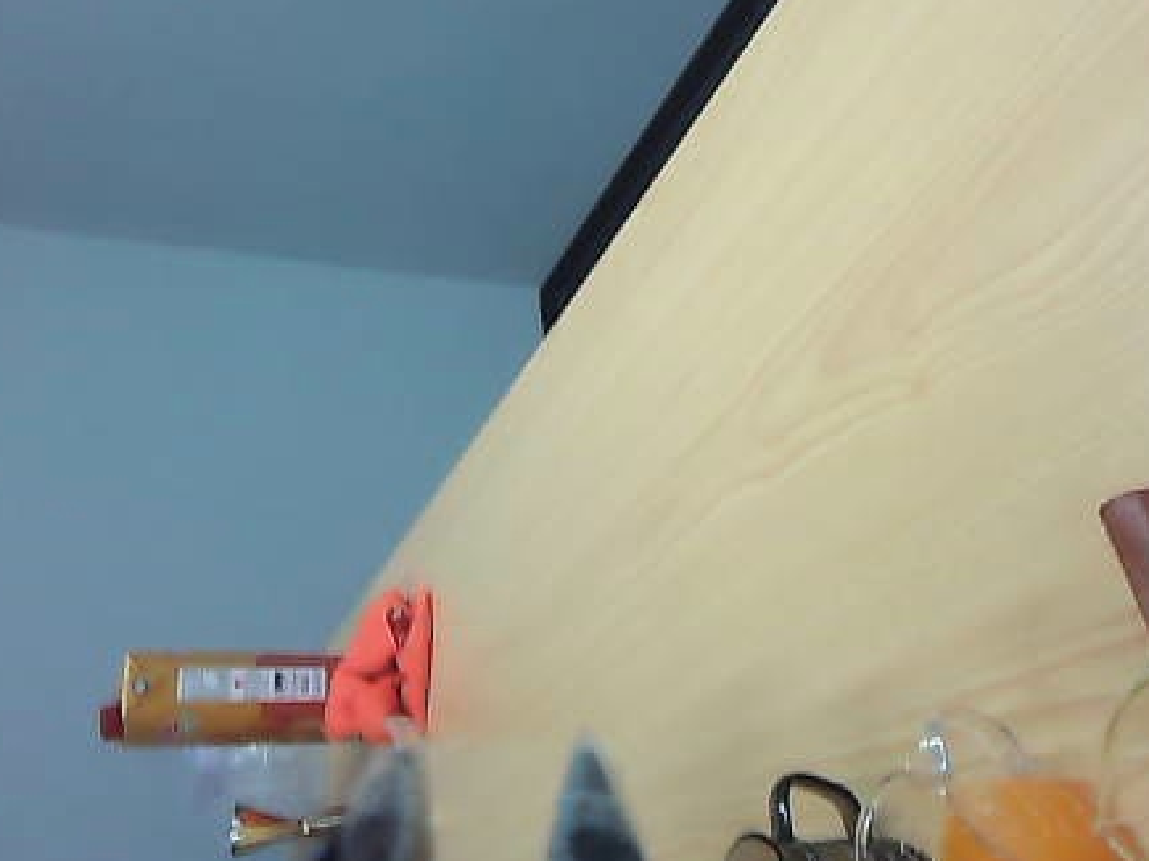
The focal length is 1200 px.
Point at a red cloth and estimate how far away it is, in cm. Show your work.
Pixel: (379, 680)
Edges: (375, 741), (384, 593)
Span in pixels = √((384 - 375)² + (741 - 593)²) = 148 px
Actual span ≈ 12.2 cm
Distance = focal length · actual span / span in pixels = 1200 · 12.2 / 148 = 98.9 cm
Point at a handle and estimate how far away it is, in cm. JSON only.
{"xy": [1142, 518], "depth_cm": 30.8}
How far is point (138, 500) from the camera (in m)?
2.079
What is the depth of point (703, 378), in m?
0.627
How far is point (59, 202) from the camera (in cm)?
218.4
